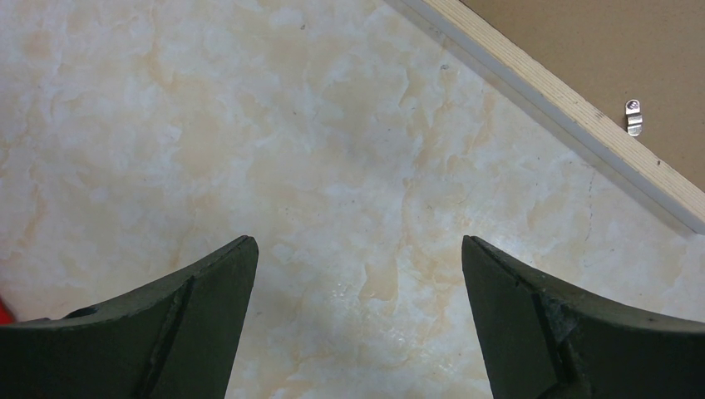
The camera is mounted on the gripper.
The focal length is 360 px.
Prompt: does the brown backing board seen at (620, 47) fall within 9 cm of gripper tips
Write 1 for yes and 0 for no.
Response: 0

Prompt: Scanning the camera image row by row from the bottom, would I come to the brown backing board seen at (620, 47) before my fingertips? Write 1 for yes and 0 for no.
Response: 0.

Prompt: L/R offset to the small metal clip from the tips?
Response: To be in line with the small metal clip, the fingertips should slide 17.9 cm to the right.

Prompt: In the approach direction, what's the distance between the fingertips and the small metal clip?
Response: To be level with the small metal clip, the gripper must still advance 10.6 cm.

